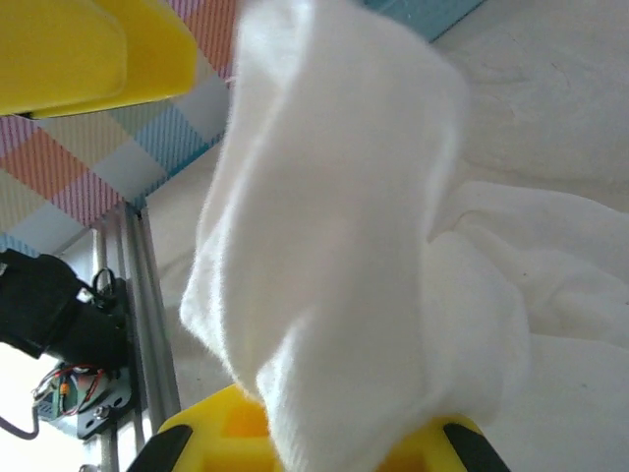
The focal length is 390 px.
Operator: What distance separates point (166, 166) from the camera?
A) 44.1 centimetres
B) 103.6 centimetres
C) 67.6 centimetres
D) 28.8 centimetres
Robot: C
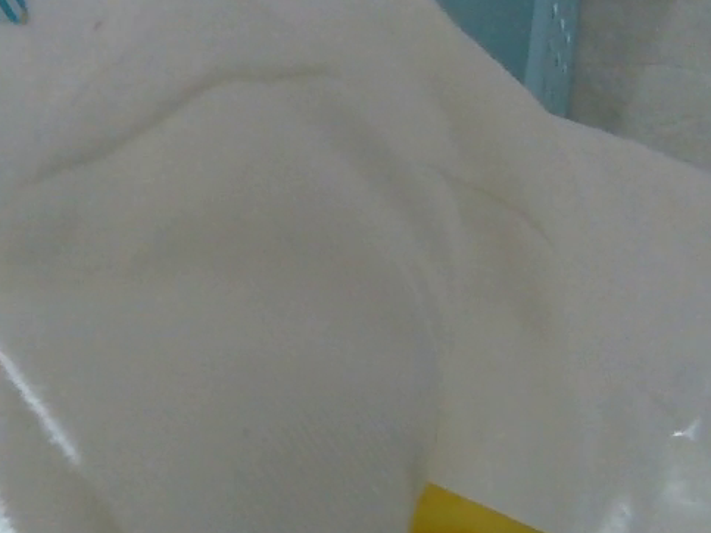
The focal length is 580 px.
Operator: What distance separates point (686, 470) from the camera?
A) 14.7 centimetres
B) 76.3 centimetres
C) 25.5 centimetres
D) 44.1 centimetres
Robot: C
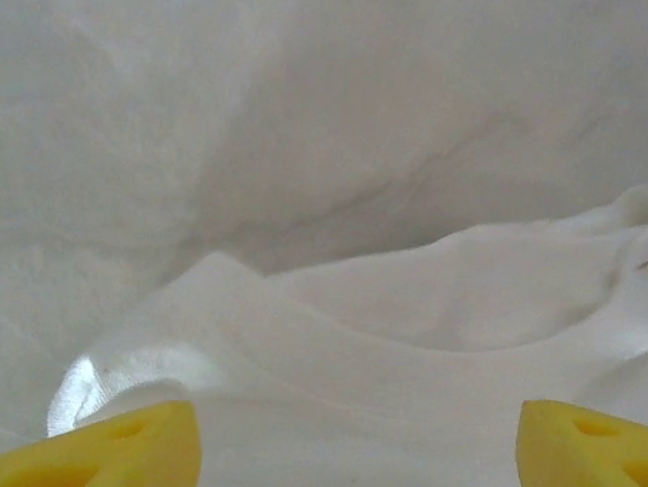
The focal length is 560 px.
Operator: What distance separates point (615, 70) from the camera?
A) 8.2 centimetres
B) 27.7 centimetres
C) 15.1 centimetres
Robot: B
